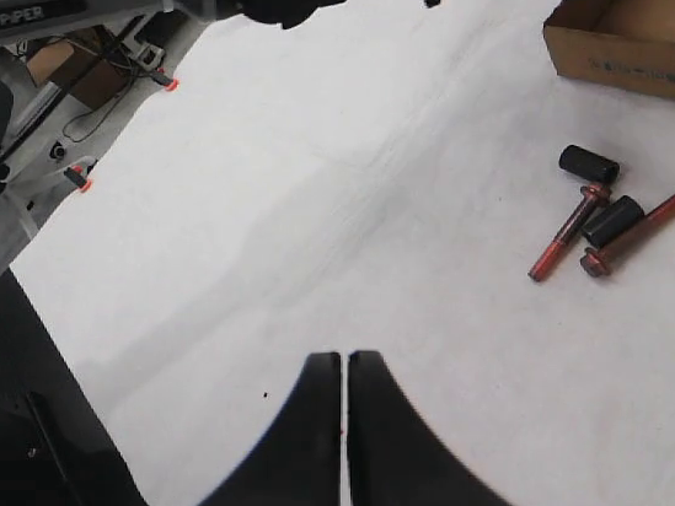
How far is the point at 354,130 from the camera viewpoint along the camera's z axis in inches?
21.51

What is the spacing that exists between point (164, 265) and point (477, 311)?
0.33 metres

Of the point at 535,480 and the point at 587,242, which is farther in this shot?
the point at 587,242

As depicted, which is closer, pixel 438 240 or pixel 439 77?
pixel 438 240

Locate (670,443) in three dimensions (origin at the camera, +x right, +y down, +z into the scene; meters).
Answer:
(0.167, 0.096, 0.312)

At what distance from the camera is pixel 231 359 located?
49.1 cm

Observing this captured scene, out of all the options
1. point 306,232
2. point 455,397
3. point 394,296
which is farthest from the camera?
point 306,232

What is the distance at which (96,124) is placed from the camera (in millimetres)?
2465

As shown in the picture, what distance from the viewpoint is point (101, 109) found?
2505 millimetres

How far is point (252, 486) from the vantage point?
7.6 cm

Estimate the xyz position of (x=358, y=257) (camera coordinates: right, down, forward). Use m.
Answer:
(0.016, 0.003, 0.470)

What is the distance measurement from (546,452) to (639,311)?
95mm

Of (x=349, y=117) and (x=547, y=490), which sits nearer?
(x=547, y=490)

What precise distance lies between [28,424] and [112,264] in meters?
0.17

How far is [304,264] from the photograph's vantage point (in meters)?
0.50

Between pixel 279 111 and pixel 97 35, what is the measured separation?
210.2 cm

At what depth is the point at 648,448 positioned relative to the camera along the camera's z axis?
31.6 cm

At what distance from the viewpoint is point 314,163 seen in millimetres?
553

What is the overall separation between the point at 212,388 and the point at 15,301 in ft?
1.16

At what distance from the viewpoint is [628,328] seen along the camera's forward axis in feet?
1.13

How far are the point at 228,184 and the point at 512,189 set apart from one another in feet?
0.97

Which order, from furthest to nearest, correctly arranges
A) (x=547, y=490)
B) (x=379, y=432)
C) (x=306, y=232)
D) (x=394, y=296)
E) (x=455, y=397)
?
(x=306, y=232) → (x=394, y=296) → (x=455, y=397) → (x=547, y=490) → (x=379, y=432)

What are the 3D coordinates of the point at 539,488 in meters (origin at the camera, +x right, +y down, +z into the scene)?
(0.108, 0.125, 0.334)
